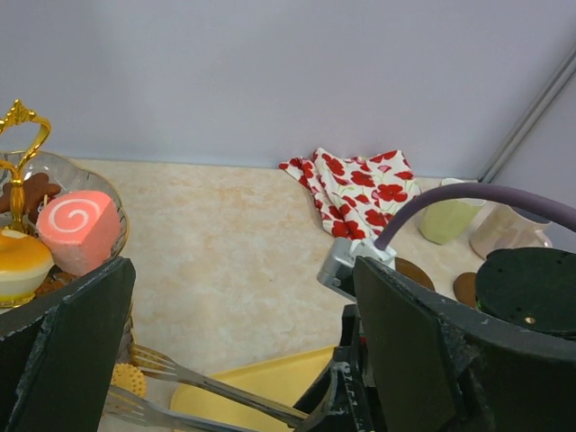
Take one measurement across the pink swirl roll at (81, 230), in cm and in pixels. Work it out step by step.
Real span ≈ 5.5 cm
Edge pixels: (48, 247), (117, 213)
Span in the image = √((117 - 48)² + (247 - 213)²) = 77 px
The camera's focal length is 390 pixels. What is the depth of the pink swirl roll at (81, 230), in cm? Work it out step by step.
Depth = focal length × real span / span in the image = 390 × 5.5 / 77 = 27.9 cm
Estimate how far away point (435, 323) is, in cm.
8.9
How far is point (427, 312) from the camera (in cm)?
9.3
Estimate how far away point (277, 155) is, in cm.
87.1
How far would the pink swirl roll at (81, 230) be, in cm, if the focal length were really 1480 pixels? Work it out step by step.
Depth = focal length × real span / span in the image = 1480 × 5.5 / 77 = 105.7 cm
